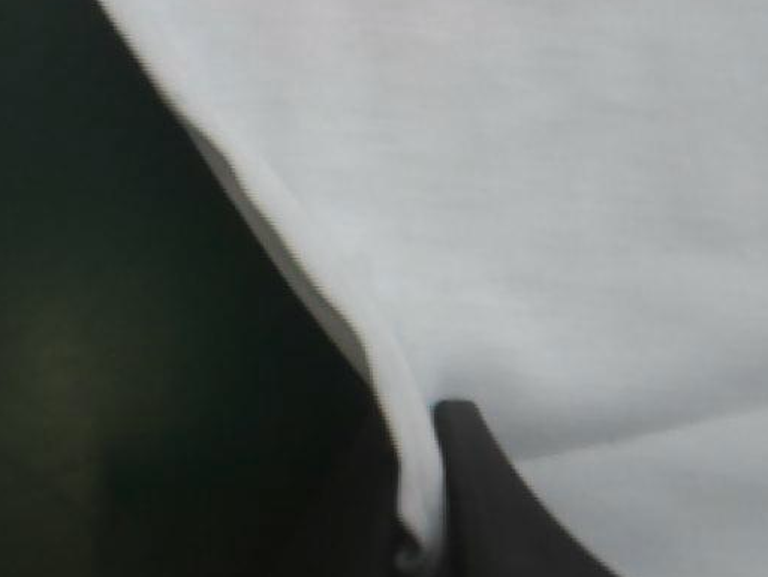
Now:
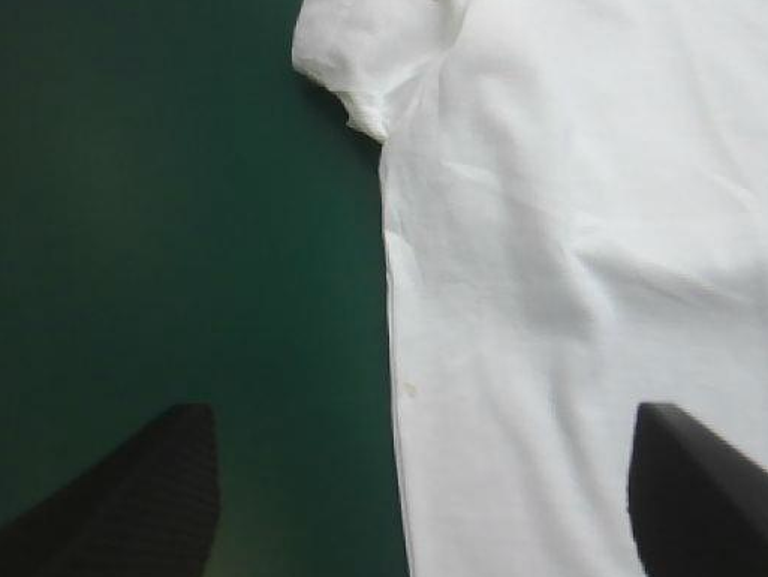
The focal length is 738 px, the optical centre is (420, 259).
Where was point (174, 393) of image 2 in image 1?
out of view
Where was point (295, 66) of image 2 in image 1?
out of view
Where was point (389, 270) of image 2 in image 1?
out of view
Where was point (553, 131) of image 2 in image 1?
out of view
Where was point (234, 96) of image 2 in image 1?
out of view
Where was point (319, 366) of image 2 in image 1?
out of view
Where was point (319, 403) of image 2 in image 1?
out of view
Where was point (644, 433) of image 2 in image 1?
on the gripper
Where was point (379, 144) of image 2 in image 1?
out of view
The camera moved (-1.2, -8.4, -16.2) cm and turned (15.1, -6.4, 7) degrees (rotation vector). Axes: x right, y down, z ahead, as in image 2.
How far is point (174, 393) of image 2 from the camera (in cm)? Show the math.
In image 1: out of view, so can't triangulate
Estimated depth ≈ 30.2 cm
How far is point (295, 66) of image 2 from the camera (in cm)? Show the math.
In image 1: out of view, so can't triangulate
Estimated depth ≈ 33.2 cm
